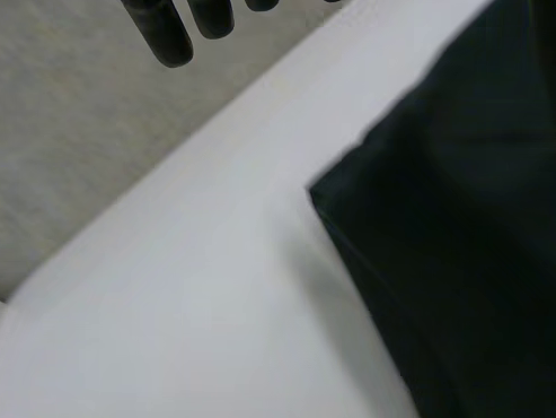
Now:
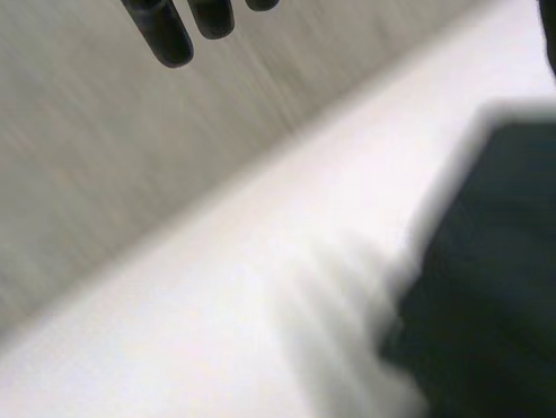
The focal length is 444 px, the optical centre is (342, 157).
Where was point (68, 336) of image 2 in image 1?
[101, 258]
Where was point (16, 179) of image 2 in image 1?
[17, 101]
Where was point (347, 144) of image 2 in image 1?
[382, 24]
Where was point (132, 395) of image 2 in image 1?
[182, 301]
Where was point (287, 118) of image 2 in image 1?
[305, 13]
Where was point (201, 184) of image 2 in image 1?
[219, 95]
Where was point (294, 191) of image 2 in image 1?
[329, 80]
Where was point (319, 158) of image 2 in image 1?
[351, 44]
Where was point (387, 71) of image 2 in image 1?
out of view
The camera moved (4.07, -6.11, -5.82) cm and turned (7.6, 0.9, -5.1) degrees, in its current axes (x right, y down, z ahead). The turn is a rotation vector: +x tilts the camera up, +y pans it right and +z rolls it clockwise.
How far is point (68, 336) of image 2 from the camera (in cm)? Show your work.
Match in image 1: (101, 258)
Lens distortion: small
Without the rotation = (101, 258) rotated by (-7.6, -0.9, 5.1) degrees = (72, 300)
Disparity in y = 300 − 336 = -36 px
Pixels from centre = 300 − 157 = 143 px
Depth = (focal length × move down − pixels from centre × move ahead) ÷ disparity = (444 × (-6.11) − 143 × (-5.82)) ÷ (-36) = (-2712.84 − (-832.26)) ÷ (-36) = -1880.58 ÷ (-36) = 52.2 cm
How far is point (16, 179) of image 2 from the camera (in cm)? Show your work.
Match in image 1: (17, 101)
Lens distortion: small
Without the rotation = (17, 101) rotated by (-7.6, -0.9, 5.1) degrees = (14, 131)
Disparity in y = 131 − 179 = -48 px
Pixels from centre = 131 − 157 = -26 px
Depth = (focal length × move down − pixels from centre × move ahead) ÷ disparity = (444 × (-6.11) − (-26) × (-5.82)) ÷ (-48) = (-2712.84 − 151.32) ÷ (-48) = -2864.16 ÷ (-48) = 59.7 cm
